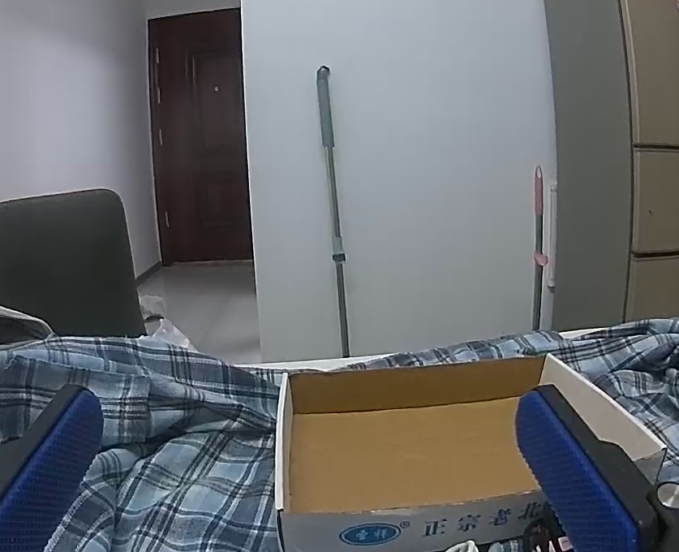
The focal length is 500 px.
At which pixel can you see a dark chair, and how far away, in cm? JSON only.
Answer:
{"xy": [60, 265], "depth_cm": 93.0}

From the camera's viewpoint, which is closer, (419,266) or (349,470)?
(349,470)

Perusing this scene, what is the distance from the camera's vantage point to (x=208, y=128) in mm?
3878

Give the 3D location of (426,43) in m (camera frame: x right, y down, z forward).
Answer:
(0.265, -0.681, 1.347)

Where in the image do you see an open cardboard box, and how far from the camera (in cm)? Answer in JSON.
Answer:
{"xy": [409, 443], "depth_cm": 36.8}

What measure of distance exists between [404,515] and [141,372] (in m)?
0.218

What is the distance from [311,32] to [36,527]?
1472mm

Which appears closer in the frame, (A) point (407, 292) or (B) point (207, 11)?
(A) point (407, 292)

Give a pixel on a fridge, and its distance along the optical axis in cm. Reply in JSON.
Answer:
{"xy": [676, 102], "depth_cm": 91.1}

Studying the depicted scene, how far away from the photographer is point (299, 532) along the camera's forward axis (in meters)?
0.234

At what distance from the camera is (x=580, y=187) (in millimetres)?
1278

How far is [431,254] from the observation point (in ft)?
4.895

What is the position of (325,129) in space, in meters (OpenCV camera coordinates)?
(-0.037, -0.416, 1.380)

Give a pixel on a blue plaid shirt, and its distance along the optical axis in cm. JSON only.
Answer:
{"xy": [165, 476], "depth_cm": 32.0}

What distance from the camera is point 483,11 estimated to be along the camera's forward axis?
1321mm

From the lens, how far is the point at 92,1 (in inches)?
104.31

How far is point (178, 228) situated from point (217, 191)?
474 millimetres

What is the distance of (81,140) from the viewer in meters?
2.681

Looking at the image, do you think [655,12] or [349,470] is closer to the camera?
[349,470]

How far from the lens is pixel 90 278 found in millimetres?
984

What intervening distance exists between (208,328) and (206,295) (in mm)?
601
